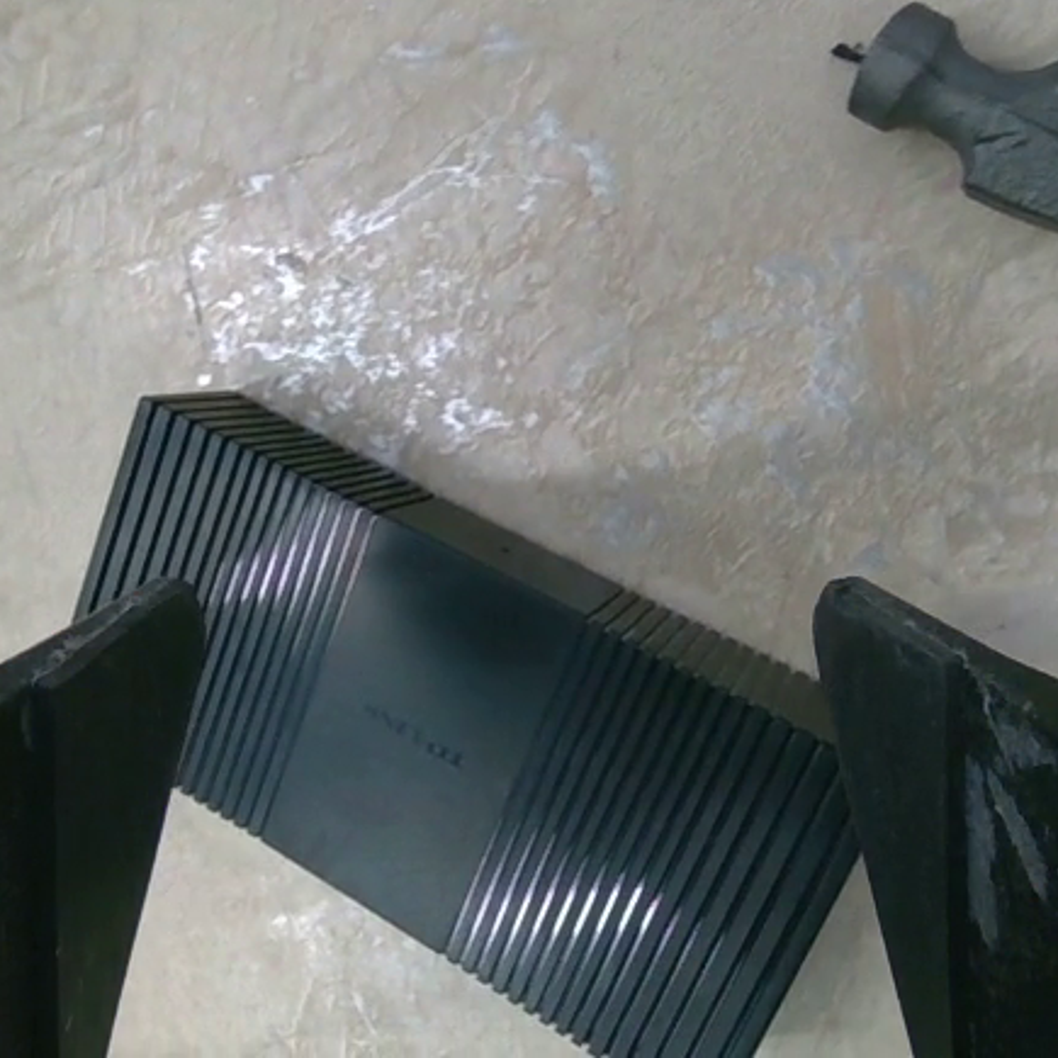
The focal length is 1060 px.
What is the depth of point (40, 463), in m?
0.23
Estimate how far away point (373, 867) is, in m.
0.18
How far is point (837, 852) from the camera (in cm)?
15.3
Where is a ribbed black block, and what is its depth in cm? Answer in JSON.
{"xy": [494, 740], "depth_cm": 16.9}
